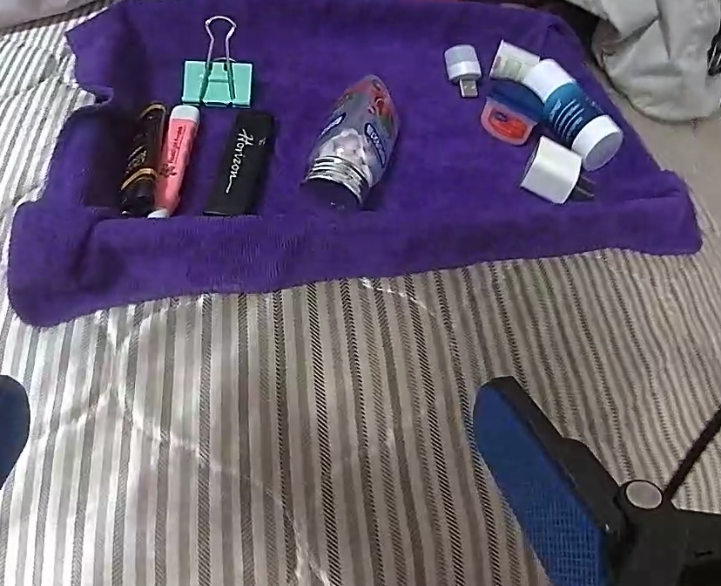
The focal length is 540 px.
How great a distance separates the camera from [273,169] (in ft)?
0.912

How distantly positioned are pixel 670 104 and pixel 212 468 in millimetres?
428

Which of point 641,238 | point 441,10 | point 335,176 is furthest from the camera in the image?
point 441,10

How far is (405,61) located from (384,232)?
186 millimetres

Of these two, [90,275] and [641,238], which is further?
[641,238]

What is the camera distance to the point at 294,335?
235mm

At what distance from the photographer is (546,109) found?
32.7cm

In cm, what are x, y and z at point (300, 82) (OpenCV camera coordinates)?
(-3.6, -13.4, 32.3)

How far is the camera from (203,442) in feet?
0.660

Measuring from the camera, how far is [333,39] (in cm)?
34.9

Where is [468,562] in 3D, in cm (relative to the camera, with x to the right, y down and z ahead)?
(4.8, 10.8, 19.4)

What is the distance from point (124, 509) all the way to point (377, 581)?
0.100 meters

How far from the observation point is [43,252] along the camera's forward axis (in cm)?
18.8

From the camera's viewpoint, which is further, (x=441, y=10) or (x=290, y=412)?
(x=441, y=10)

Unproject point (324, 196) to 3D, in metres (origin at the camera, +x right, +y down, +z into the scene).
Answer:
(-0.018, -0.047, 0.261)

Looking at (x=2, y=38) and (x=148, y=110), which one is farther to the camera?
(x=2, y=38)

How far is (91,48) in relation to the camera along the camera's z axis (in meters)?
0.271

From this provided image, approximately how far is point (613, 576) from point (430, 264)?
201mm

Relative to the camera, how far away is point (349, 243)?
233mm

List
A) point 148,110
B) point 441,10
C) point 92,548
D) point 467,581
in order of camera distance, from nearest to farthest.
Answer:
1. point 92,548
2. point 467,581
3. point 148,110
4. point 441,10

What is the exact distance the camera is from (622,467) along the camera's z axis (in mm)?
226

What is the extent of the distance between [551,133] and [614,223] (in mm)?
91

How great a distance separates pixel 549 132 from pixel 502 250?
0.121 meters
